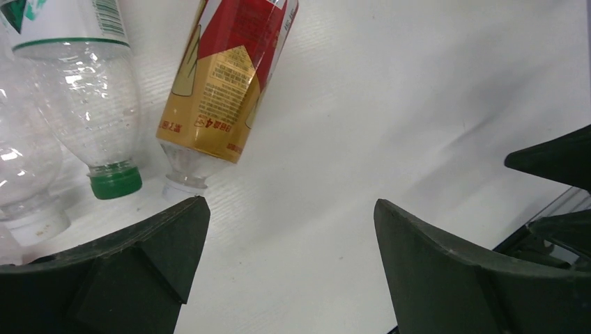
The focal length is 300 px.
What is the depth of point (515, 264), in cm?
7.1
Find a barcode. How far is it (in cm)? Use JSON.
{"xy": [109, 17], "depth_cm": 18.7}
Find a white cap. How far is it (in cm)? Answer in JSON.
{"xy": [35, 227], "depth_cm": 19.3}
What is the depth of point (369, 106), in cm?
33.4
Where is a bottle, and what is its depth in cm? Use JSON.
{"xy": [66, 34], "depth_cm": 17.0}
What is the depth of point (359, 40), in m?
0.32
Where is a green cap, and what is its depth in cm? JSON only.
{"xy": [113, 186], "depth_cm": 20.9}
